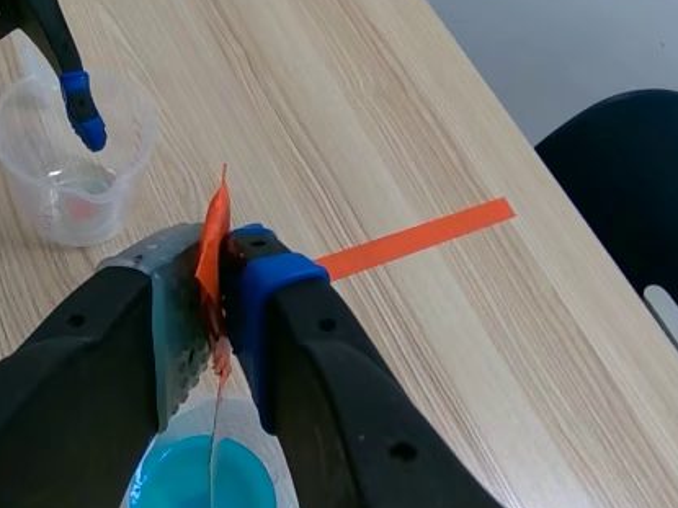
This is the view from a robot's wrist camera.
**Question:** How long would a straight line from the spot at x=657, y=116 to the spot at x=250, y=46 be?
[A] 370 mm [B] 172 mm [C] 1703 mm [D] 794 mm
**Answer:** A

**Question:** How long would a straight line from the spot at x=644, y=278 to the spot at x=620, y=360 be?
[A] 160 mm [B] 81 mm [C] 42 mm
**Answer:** A

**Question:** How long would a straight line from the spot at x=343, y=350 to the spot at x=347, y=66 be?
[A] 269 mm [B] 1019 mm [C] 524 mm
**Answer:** C

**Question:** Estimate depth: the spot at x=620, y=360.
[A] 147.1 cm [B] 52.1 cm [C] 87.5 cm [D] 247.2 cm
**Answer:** B

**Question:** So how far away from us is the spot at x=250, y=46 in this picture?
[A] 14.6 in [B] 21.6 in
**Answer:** B

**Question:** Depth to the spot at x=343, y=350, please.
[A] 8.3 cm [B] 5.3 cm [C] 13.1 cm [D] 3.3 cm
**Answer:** A

